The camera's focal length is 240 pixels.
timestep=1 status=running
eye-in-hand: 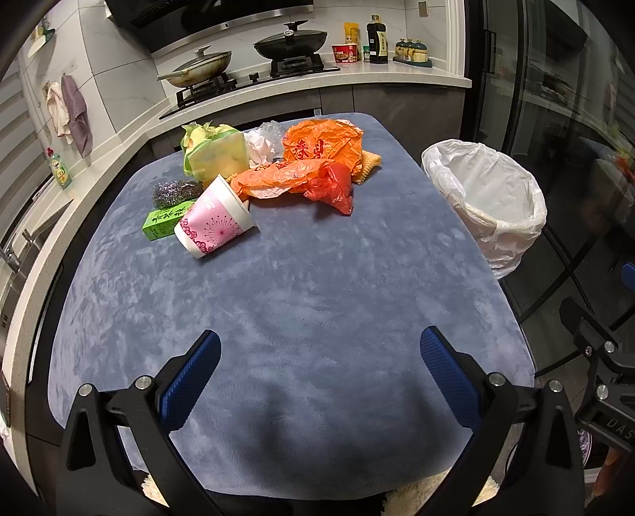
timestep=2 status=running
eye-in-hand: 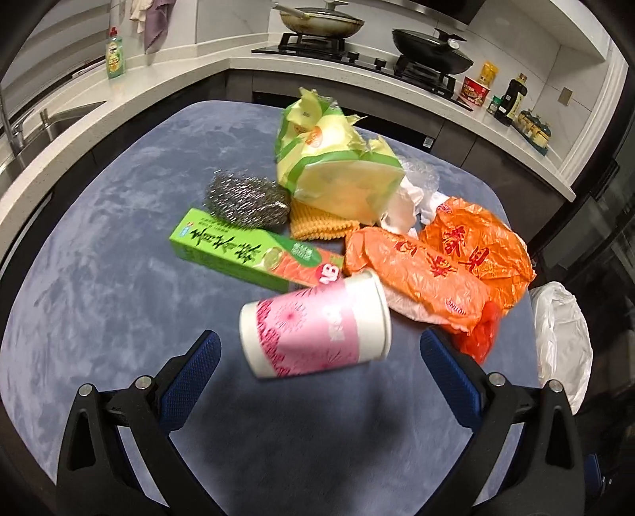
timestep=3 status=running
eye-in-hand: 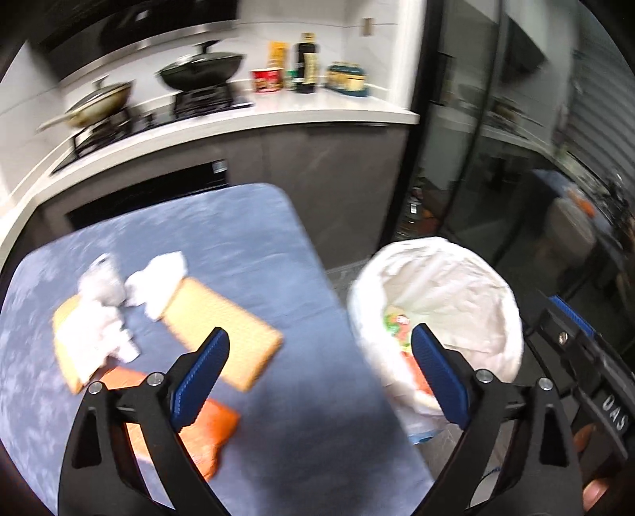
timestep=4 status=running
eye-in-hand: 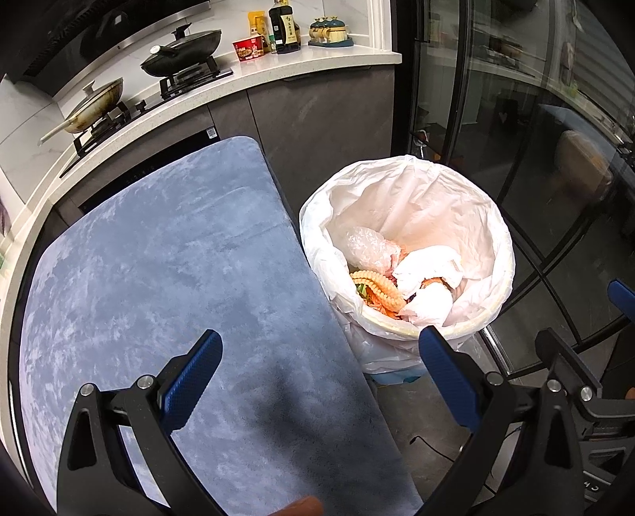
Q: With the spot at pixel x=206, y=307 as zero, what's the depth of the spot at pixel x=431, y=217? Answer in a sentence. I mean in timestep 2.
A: Along the optical axis, the spot at pixel x=431, y=217 lies beyond the spot at pixel x=206, y=307 by 0.088 m.
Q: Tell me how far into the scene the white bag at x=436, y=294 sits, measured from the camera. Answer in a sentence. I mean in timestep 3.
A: The distance between the lens and the white bag at x=436, y=294 is 0.400 m.
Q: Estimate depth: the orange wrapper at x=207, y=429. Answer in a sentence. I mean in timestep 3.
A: The depth of the orange wrapper at x=207, y=429 is 0.142 m.
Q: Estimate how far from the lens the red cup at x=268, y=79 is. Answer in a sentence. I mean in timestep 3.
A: The distance from the camera to the red cup at x=268, y=79 is 0.777 m.
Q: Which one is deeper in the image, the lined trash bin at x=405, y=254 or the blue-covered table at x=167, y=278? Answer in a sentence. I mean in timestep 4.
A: Between the blue-covered table at x=167, y=278 and the lined trash bin at x=405, y=254, the one lying at greater depth is the lined trash bin.
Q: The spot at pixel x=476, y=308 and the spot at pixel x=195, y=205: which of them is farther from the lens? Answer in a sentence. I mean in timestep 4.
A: Between the spot at pixel x=476, y=308 and the spot at pixel x=195, y=205, the greater distance from the camera belongs to the spot at pixel x=195, y=205.
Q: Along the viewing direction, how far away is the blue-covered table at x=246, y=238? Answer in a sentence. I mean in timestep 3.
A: The camera sees the blue-covered table at x=246, y=238 at a depth of 0.321 m.
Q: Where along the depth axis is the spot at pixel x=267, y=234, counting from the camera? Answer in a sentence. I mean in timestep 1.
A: The camera sees the spot at pixel x=267, y=234 at a depth of 0.298 m.
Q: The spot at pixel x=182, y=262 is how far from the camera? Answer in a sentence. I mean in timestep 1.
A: The estimated depth of the spot at pixel x=182, y=262 from the camera is 0.286 m.
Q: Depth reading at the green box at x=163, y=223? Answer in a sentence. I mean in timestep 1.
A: The green box at x=163, y=223 lies at roughly 0.304 m from the camera.
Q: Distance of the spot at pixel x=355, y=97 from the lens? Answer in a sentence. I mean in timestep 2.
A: Measured from the camera, the spot at pixel x=355, y=97 is 0.591 m away.
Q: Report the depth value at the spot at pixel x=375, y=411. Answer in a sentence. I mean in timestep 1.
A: Along the camera's viewing axis, the spot at pixel x=375, y=411 is 0.164 m out.
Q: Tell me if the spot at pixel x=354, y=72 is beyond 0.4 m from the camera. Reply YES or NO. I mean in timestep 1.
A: YES.
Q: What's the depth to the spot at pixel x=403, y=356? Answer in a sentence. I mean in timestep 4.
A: The spot at pixel x=403, y=356 appears at a camera distance of 0.258 m.
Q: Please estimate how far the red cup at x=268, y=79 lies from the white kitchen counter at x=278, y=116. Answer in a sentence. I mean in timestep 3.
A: From the red cup at x=268, y=79 to the white kitchen counter at x=278, y=116 it is 0.399 m.
